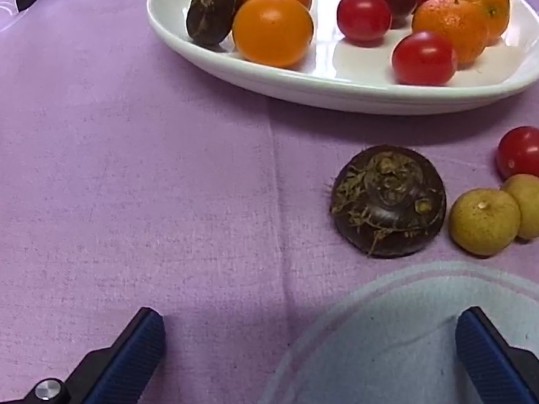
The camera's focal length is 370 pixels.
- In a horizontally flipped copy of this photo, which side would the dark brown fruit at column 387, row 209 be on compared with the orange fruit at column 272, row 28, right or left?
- left
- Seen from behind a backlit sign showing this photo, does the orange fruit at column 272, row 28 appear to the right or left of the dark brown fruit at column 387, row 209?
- right
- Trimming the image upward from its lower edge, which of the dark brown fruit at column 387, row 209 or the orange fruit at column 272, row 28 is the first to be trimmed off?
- the dark brown fruit
